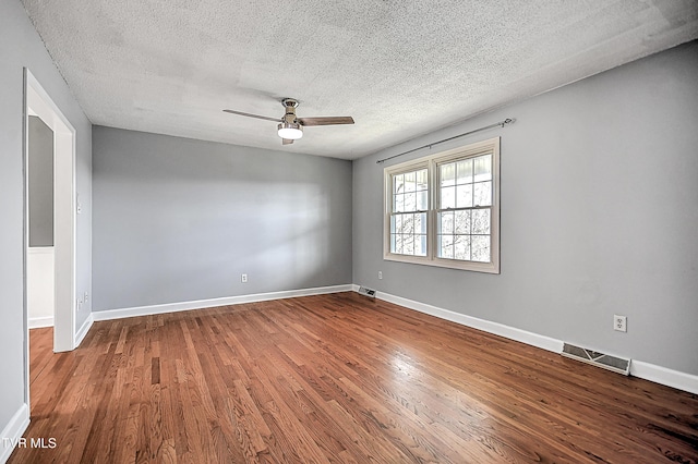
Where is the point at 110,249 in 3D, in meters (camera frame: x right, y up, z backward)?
(-3.21, -0.24, -4.43)

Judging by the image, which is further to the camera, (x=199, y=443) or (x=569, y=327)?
(x=569, y=327)

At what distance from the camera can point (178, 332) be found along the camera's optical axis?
3801mm

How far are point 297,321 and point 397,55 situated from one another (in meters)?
3.23

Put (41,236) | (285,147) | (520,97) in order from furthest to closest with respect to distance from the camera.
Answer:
1. (285,147)
2. (41,236)
3. (520,97)

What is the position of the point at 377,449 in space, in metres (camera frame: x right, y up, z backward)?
(0.15, -1.16, -1.76)

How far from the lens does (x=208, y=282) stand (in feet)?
16.6

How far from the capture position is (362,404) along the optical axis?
7.27 ft

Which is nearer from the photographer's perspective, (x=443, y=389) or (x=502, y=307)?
(x=443, y=389)

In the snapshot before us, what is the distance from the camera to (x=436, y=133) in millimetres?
4527

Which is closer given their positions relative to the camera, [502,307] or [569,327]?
[569,327]

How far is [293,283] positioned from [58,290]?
3229 mm

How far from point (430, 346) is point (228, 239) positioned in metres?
3.49

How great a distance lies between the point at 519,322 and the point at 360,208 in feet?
11.4

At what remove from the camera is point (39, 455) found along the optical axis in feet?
5.60

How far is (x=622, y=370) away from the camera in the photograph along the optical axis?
267 cm

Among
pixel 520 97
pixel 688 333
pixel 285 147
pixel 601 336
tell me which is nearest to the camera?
pixel 688 333

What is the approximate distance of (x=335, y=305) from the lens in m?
5.14

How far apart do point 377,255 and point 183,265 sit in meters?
3.09

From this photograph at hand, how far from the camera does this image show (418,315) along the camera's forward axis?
458cm

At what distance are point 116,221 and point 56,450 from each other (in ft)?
11.2

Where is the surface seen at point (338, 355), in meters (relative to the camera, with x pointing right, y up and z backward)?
(-0.10, -1.17, -3.11)

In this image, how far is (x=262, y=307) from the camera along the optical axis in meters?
5.01
